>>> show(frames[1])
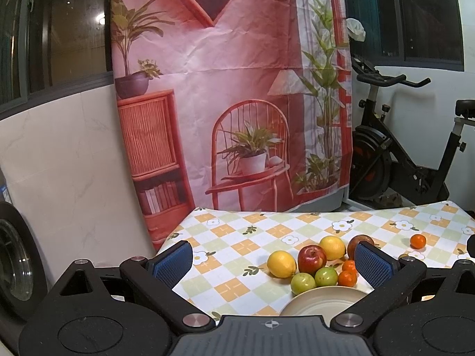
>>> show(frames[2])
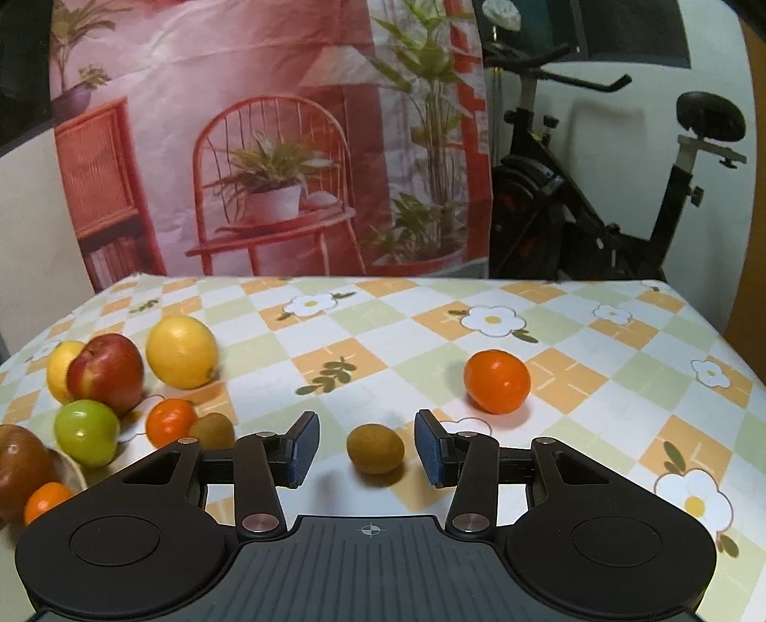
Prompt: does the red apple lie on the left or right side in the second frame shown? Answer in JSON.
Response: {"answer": "left"}

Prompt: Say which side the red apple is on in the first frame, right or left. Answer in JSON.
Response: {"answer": "right"}

